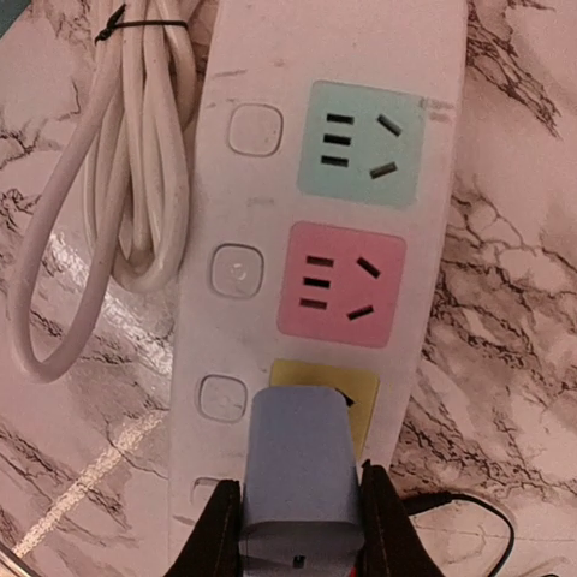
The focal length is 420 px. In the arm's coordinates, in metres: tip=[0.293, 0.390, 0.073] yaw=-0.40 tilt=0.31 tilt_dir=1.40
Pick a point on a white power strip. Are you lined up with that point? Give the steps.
White power strip: at (323, 155)
Going straight down, the gripper lands at: (287, 496)
Offset right in the picture ≈ 0.009 m
Offset up in the picture ≈ 0.085 m
Picture right, in the arm's axes = (cos(yaw), sin(yaw)) = (cos(-0.40), sin(-0.40)) = (0.921, -0.389)
Picture up, in the arm's axes = (-sin(yaw), cos(yaw)) = (0.389, 0.921)
Move = offset right · picture right + offset up · picture up = 0.009 · (0.921, -0.389) + 0.085 · (0.389, 0.921) = (0.041, 0.075) m
New position = tip + move = (0.293, 0.390) + (0.041, 0.075) = (0.334, 0.465) m
Length of the move = √(0.041² + 0.075²) = 0.085 m
Lined up (within 0.02 m)? 0.085 ≥ 0.02, so no
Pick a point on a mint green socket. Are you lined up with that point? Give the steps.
Mint green socket: at (363, 132)
Going straight down, the gripper lands at: (287, 496)
Offset right in the picture ≈ 0.021 m
Offset up in the picture ≈ 0.091 m
Picture right, in the arm's axes = (cos(yaw), sin(yaw)) = (cos(-0.40), sin(-0.40)) = (0.921, -0.389)
Picture up, in the arm's axes = (-sin(yaw), cos(yaw)) = (0.389, 0.921)
Move = offset right · picture right + offset up · picture up = 0.021 · (0.921, -0.389) + 0.091 · (0.389, 0.921) = (0.055, 0.076) m
New position = tip + move = (0.293, 0.390) + (0.055, 0.076) = (0.348, 0.466) m
Length of the move = √(0.055² + 0.076²) = 0.094 m
Lined up (within 0.02 m)? 0.094 ≥ 0.02, so no
